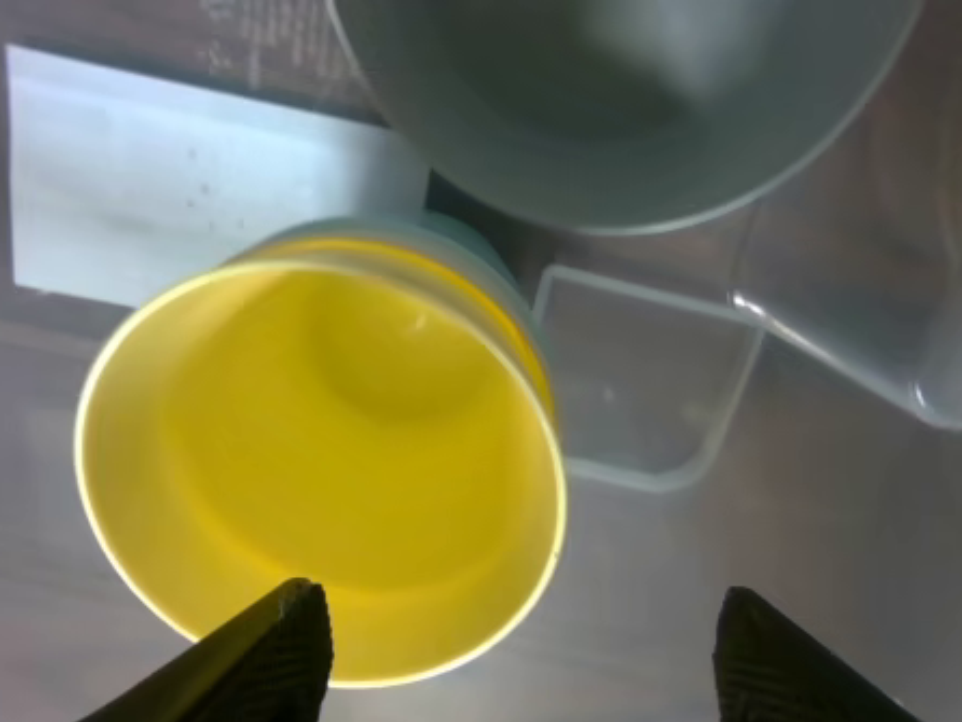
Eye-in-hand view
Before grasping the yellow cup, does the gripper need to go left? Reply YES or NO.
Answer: YES
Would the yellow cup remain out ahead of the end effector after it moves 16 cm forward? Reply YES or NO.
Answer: NO
